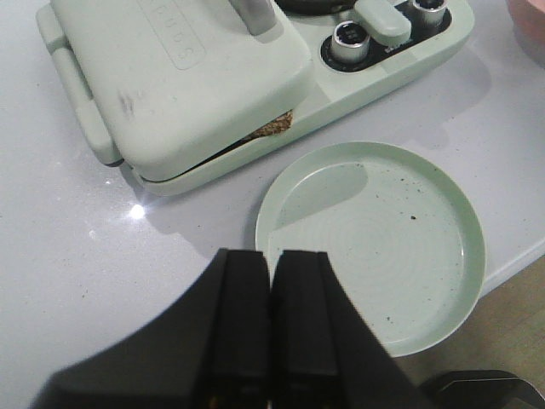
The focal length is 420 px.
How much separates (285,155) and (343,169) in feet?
0.19

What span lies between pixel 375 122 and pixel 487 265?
0.17 m

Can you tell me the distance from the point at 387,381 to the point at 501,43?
1.596ft

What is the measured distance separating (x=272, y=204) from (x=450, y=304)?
163 millimetres

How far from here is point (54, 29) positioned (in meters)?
0.38

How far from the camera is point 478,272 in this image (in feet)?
1.09

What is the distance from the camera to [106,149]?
0.32 meters

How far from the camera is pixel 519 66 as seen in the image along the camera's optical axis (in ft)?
1.45

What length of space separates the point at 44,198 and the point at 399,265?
0.33 metres

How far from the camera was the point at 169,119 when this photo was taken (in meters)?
0.31

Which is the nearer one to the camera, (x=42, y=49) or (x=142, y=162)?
(x=142, y=162)

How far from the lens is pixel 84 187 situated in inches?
15.76

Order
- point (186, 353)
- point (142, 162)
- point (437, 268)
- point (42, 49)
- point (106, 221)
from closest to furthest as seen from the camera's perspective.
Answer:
point (186, 353), point (142, 162), point (437, 268), point (106, 221), point (42, 49)

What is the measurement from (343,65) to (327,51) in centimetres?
2.1

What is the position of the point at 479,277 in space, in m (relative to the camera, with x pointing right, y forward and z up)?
(0.161, 0.327, -0.071)

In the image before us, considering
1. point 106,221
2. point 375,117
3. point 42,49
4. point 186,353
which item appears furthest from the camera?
point 42,49

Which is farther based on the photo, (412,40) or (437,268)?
(412,40)

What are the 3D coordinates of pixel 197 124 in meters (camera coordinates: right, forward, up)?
(-0.056, 0.305, 0.044)

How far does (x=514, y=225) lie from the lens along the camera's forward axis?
362 mm

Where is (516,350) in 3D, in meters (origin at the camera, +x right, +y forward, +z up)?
(0.608, 1.052, -0.413)

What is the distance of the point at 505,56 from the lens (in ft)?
1.47

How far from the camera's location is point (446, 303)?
330 millimetres
